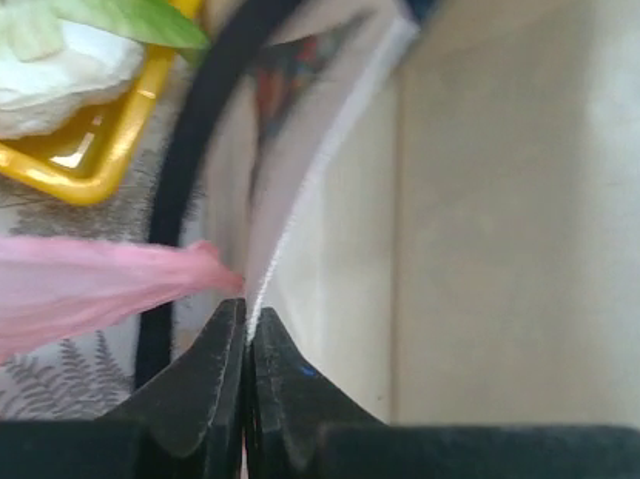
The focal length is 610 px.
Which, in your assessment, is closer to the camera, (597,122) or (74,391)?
(597,122)

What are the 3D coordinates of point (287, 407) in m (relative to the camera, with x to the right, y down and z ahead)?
(-0.005, 0.023, 0.084)

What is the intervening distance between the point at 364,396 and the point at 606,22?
8.40 inches

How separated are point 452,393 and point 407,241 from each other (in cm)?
8.6

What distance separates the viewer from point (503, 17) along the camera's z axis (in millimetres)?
282

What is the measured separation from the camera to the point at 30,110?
25.1 cm

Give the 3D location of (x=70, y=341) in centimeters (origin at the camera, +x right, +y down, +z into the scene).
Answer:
(-14.2, 5.8, 33.0)

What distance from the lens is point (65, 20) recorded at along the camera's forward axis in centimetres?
25.2

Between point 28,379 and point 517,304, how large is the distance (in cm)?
25.9

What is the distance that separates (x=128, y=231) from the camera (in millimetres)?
344

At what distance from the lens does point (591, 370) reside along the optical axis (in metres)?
0.262

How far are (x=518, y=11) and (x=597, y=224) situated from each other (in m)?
0.099

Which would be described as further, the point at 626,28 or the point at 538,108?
the point at 538,108

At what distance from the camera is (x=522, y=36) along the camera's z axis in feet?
0.917

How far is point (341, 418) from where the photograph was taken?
0.081 m

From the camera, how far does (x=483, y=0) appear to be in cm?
28.5

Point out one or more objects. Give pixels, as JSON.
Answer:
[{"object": "navy strap", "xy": [187, 148]}]
